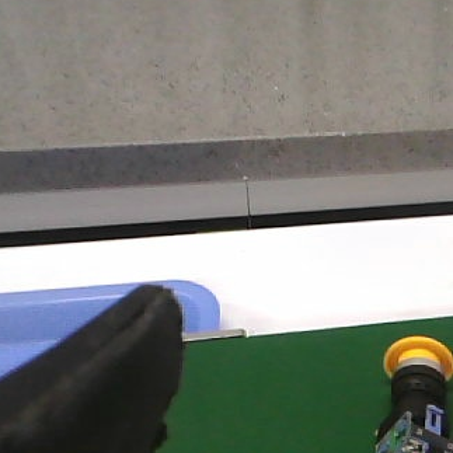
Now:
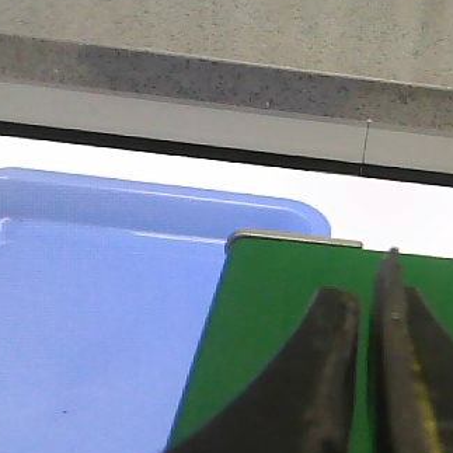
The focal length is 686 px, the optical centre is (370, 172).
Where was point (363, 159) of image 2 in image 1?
[250, 211]
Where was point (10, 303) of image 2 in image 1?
out of view
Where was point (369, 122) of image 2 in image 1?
[246, 179]
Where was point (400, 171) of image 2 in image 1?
[287, 217]
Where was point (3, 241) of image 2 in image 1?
out of view
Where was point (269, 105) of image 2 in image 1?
[140, 180]
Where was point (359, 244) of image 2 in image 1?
[241, 332]
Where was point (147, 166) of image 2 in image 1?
[24, 262]
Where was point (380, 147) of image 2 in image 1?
[262, 199]
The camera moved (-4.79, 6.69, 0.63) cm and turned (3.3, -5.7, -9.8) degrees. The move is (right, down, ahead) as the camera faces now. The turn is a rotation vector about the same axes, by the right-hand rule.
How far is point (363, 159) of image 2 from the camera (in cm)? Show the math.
Match in image 1: (250, 211)
Lens distortion: small
Corrected for the turn = (250, 211) rotated by (-3.3, 5.7, 9.8) degrees = (311, 235)
Shift in y = 235 - 159 = 76 px
Pixels from centre = 235 - 172 = 63 px
Depth = (focal length × move down - pixels from centre × move ahead) / shift = (686 × 6.69 - 63 × 0.63) / 76 = (4589.34 - 39.69) / 76 = 4549.65 / 76 = 59.9 cm
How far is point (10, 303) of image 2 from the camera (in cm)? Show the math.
Match in image 1: out of view, so can't triangulate
Depth ≈ 43.3 cm
